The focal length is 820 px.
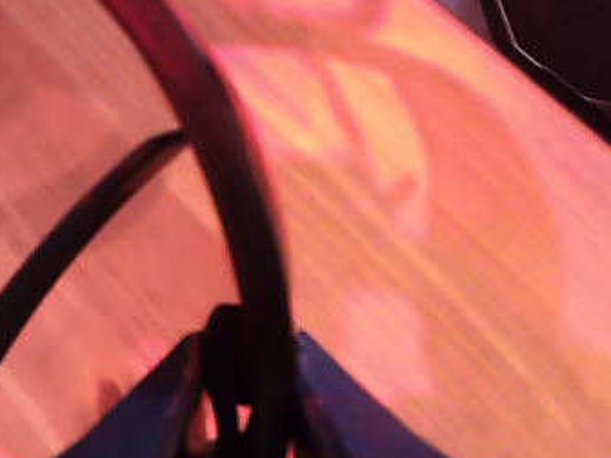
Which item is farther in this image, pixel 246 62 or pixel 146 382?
pixel 246 62

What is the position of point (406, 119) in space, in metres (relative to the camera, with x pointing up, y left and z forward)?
(0.029, -0.027, 0.220)

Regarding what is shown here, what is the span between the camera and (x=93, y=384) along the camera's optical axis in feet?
0.872

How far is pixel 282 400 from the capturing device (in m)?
0.112

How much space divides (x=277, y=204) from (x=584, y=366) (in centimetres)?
8.9

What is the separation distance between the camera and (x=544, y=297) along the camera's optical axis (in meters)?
0.212

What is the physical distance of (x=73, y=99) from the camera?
10.24 inches

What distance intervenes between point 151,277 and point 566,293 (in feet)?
0.391

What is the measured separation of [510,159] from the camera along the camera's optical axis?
212 millimetres

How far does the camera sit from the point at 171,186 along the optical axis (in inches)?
9.79

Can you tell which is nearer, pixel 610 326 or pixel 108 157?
pixel 610 326

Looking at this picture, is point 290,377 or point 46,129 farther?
point 46,129

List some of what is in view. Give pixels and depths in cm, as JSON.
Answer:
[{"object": "sunglasses", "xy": [231, 208], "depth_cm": 10.6}]

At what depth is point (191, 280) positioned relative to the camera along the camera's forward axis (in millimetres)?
249

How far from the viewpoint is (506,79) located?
210 millimetres

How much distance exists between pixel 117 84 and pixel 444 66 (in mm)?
102

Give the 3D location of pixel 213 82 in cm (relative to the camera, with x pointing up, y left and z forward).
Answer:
(1.9, 1.2, 10.4)

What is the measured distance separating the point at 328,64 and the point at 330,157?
1.01 inches
